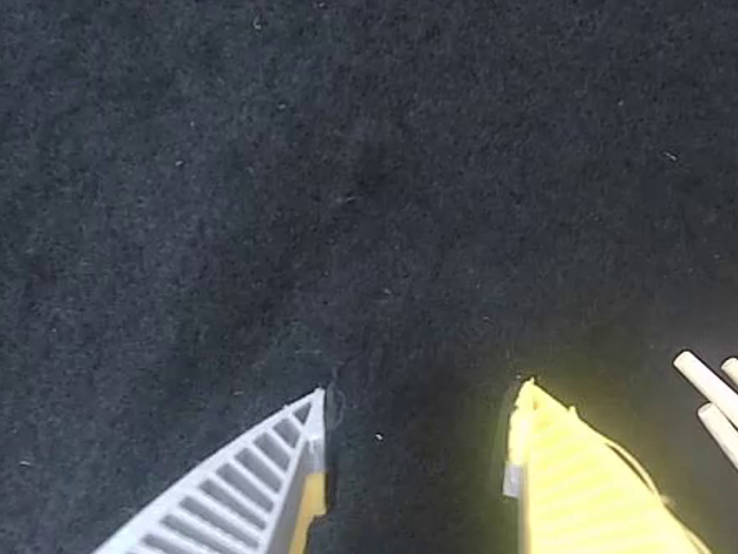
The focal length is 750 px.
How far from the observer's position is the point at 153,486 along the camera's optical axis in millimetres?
151

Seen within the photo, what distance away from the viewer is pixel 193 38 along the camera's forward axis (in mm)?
165

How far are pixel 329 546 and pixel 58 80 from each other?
0.111m

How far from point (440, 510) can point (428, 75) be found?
9.3cm

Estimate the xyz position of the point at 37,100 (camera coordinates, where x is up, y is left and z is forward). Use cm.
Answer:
(3.6, 6.8, 16.2)

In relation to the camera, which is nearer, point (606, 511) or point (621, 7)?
point (606, 511)

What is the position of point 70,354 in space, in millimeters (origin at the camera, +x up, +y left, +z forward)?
(-16, 60, 155)

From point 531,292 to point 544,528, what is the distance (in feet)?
0.234

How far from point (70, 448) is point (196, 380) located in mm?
27

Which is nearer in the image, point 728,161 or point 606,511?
point 606,511

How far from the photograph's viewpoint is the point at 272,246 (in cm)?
16.0

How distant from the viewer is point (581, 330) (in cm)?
16.0

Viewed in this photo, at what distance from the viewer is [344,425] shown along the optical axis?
0.509ft

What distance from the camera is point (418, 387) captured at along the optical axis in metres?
0.157

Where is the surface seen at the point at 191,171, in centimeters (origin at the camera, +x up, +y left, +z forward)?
(2.2, 3.7, 16.1)

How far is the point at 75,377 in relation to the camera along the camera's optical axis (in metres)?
0.154

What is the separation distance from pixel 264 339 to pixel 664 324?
0.282 ft

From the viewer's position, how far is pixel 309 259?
160 millimetres

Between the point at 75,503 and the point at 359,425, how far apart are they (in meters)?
0.057

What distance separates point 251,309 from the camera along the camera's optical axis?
0.158 meters

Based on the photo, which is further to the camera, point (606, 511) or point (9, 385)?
point (9, 385)
